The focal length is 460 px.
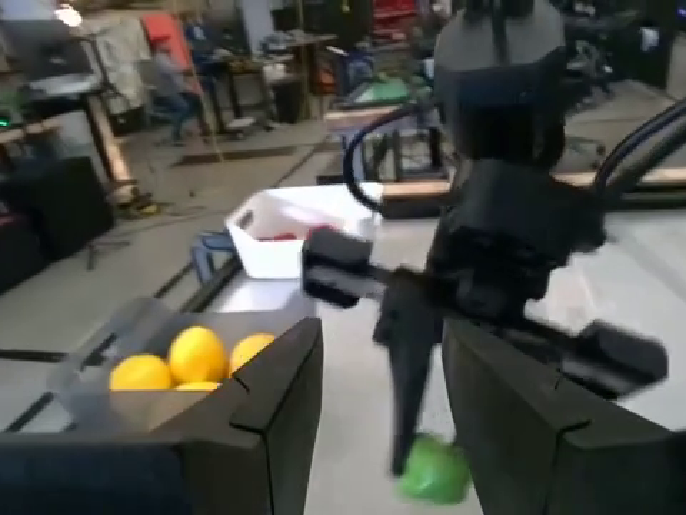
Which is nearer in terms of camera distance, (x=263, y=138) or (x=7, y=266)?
(x=7, y=266)

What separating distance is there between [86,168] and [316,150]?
2142mm

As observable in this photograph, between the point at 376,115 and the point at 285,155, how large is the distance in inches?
123.30

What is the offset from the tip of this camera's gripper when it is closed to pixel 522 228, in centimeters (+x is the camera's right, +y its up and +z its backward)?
(6.4, 3.2, -8.5)

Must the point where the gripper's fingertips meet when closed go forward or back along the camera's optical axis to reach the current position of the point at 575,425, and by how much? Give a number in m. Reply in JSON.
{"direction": "back", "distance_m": 0.050}

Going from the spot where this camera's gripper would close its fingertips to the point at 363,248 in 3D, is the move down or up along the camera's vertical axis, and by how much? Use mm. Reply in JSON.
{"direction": "up", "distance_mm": 25}

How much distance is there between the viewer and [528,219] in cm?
19.4

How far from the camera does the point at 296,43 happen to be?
5054mm

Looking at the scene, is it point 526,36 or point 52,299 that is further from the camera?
point 52,299

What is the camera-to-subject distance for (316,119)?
5.739m

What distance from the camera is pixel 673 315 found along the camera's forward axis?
43.4 centimetres

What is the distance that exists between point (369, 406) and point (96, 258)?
3.204m

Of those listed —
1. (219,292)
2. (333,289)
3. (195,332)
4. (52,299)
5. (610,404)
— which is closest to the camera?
(610,404)

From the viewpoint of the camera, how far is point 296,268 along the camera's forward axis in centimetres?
59.0

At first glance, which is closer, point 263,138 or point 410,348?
point 410,348

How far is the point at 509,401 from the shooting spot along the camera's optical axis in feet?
0.236

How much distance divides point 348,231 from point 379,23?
3.837 metres

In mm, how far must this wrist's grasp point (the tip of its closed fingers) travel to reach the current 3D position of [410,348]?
113

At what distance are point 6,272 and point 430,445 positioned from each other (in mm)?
3373

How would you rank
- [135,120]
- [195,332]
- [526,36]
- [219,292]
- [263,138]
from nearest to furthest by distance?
1. [526,36]
2. [195,332]
3. [219,292]
4. [135,120]
5. [263,138]

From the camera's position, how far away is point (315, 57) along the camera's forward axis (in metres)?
5.192

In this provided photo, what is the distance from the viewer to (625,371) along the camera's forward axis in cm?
21.2

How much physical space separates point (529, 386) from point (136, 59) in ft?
17.636

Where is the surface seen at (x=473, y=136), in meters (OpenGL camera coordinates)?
(0.067, 0.062, -0.237)

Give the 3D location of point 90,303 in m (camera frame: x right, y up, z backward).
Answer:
(-1.380, -0.254, -2.526)

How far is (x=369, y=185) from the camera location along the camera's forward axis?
66.5 cm

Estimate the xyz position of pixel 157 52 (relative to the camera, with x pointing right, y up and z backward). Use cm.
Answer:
(-187.2, 207.4, -468.3)
